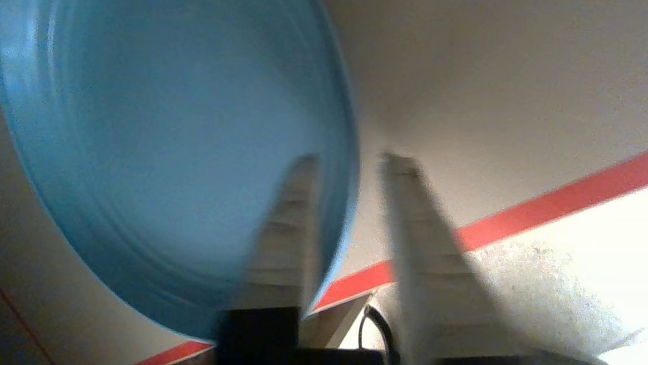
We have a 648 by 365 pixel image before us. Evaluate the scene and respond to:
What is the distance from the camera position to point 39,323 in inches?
13.47

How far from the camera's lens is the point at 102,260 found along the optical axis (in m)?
0.196

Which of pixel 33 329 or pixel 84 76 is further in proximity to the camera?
pixel 33 329

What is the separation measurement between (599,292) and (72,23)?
71.6cm

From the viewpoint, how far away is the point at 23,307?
1.137ft

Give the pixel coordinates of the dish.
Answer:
(168, 142)

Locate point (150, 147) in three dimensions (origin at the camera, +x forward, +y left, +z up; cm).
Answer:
(19.3, 9.0, 1.8)

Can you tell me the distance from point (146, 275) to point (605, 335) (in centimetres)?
69.4

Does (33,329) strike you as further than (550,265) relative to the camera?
No

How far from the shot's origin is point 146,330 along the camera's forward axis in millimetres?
255

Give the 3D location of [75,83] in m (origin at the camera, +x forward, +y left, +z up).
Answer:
(0.192, 0.129, 0.052)

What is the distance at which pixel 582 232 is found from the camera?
55.6 centimetres

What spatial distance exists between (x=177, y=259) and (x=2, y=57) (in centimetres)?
12.8

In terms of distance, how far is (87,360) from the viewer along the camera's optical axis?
0.321m

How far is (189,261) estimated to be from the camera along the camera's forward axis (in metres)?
0.197

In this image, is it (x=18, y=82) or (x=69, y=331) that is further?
(x=69, y=331)

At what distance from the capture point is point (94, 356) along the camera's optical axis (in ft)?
1.024

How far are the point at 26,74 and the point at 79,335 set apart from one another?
0.233m
